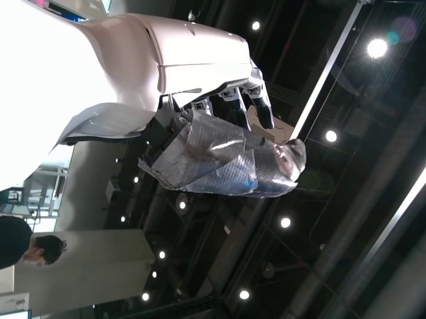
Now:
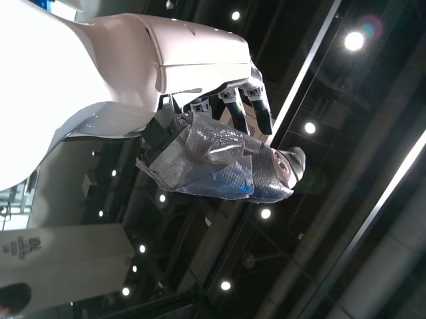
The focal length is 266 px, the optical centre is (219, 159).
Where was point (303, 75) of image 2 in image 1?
[322, 82]
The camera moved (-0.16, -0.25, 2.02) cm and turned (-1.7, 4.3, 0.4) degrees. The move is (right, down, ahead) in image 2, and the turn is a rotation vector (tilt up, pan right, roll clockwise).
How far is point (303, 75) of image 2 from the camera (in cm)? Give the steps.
Match in image 1: (322, 82)
Lens distortion: small
Without the rotation = (322, 82) rotated by (1.7, -4.3, -0.4) degrees = (300, 75)
Parallax in x = 300 - 303 = -3 px, too small to triangulate
Estimated depth ≈ 65.4 cm
